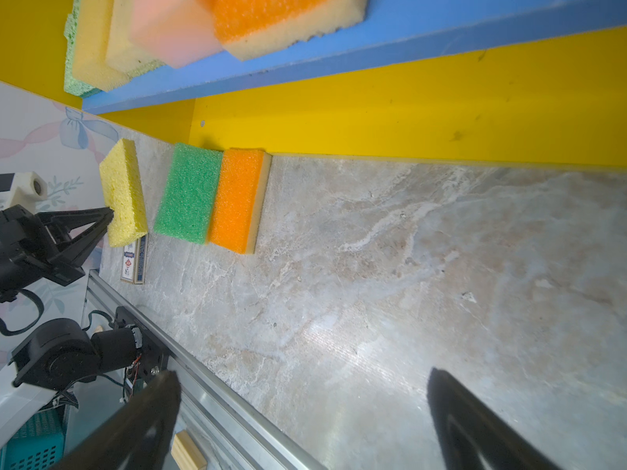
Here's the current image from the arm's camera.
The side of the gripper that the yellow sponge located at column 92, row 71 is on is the left.
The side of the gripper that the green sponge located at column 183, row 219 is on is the left.
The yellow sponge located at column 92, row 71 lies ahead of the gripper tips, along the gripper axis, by 19.6 centimeters.
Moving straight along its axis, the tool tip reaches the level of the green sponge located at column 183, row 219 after 28.5 centimeters.
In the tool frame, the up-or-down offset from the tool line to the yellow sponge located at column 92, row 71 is 10.4 centimeters up.
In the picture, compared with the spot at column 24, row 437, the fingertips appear higher.
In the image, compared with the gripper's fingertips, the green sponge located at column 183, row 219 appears higher.
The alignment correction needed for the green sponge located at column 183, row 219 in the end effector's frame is 16.6 centimeters left and 6.3 centimeters down.
